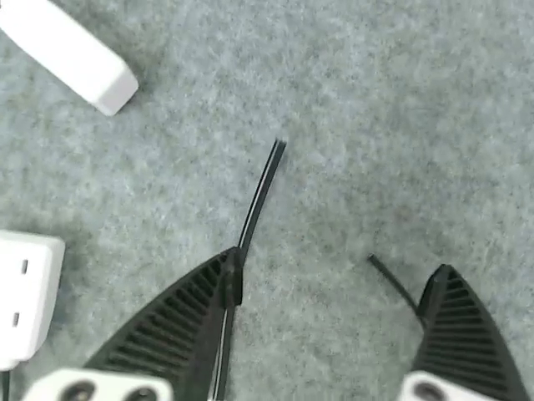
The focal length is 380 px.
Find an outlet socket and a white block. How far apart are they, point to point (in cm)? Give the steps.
Outlet socket: pixel (21, 292), depth ≈ 15.5 cm
White block: pixel (71, 54), depth ≈ 14.4 cm
Gap in the image plane ≈ 9.7 cm
Depth gap = 15.5 - 14.4 = 1.1 cm
Total distance = √(gap in the image plane² + depth gap²) = √(9.7² + 1.1²) = 9.8 cm
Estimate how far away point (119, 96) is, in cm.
16.1
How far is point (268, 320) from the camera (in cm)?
18.8
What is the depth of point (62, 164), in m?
0.17
